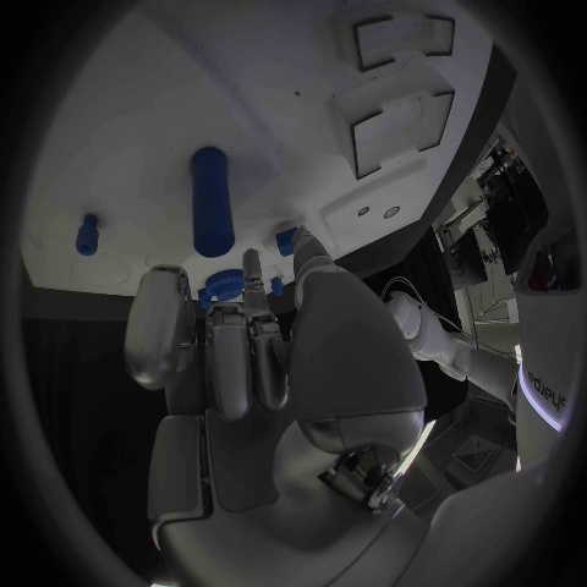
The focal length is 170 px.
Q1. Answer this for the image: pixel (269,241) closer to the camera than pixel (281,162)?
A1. No

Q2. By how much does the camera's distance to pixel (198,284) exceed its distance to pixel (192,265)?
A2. 45 millimetres

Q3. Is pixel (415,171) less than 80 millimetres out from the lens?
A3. No

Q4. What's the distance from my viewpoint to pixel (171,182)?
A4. 61 millimetres

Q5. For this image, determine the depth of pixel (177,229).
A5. 89 millimetres

